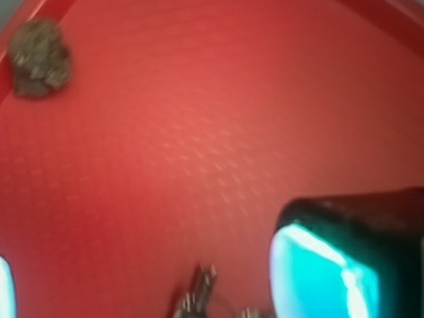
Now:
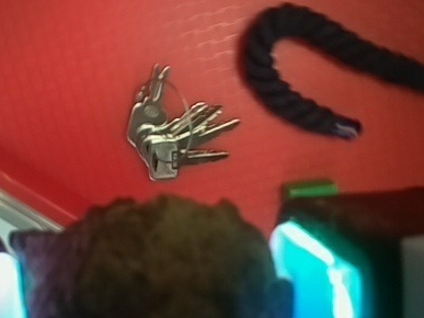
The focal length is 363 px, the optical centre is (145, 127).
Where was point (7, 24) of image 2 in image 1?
[24, 197]
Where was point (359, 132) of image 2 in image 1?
out of view
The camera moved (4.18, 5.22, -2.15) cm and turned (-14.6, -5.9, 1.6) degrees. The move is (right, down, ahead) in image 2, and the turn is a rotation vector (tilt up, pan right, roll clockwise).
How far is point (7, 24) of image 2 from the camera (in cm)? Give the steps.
Same point in image 1: (24, 197)
Lens distortion: small
Without the rotation = (24, 197) rotated by (14.6, 5.9, -1.6) degrees = (67, 106)
Shift in y = 106 − 24 = 82 px
Pixels from centre = 106 − 127 = -21 px
Depth = (focal length × move down − pixels from centre × move ahead) ÷ shift = (363 × 5.22 − (-21) × (-2.15)) ÷ 82 = (1894.86 − 45.15) ÷ 82 = 1849.71 ÷ 82 = 22.6 cm
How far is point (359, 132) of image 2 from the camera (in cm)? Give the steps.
Same point in image 1: out of view, so can't triangulate
Depth by eye ≈ 21.8 cm
